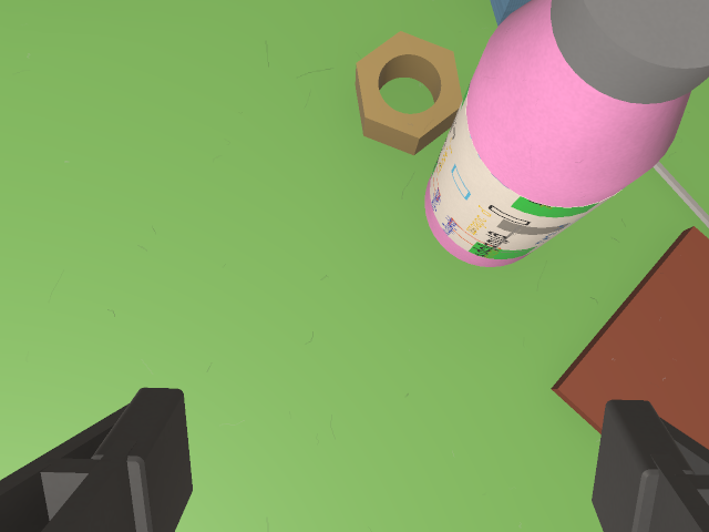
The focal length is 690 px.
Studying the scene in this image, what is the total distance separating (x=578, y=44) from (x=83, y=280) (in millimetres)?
175

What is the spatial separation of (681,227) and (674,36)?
0.494 feet

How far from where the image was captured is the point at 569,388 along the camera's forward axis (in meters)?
0.215

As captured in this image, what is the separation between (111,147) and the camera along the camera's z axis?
0.233 metres

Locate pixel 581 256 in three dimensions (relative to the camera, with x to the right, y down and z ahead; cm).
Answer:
(7.7, -0.3, 23.0)

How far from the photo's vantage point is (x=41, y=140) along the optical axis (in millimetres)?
233

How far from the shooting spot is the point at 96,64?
0.782ft

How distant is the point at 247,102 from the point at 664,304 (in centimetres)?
15.4

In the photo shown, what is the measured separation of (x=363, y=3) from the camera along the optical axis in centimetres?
24.4

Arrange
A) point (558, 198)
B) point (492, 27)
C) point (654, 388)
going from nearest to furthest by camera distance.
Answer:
point (558, 198)
point (654, 388)
point (492, 27)

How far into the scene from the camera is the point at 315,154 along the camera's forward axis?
23.4cm

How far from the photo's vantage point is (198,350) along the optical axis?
0.223 m

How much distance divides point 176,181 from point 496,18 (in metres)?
0.124

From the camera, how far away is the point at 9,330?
0.223m

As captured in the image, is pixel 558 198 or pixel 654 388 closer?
pixel 558 198

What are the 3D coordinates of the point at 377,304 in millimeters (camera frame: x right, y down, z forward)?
(7, 13, 226)

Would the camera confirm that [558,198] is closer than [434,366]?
Yes

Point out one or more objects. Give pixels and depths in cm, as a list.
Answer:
- nut [417,67]: 23.0 cm
- bottle [572,114]: 12.1 cm
